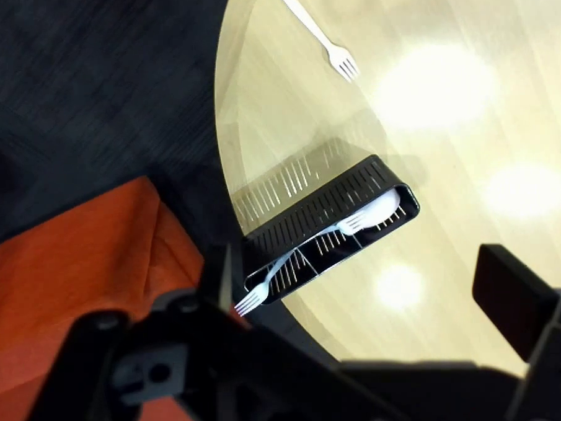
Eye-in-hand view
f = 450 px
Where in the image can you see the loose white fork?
(312, 28)

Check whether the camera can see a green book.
No.

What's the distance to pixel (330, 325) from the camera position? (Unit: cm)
83.7 centimeters.

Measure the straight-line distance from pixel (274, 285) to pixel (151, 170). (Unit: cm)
70.5 centimeters.

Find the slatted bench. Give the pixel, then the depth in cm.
I can't see the slatted bench here.

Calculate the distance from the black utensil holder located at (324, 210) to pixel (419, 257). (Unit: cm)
24.2 centimeters.

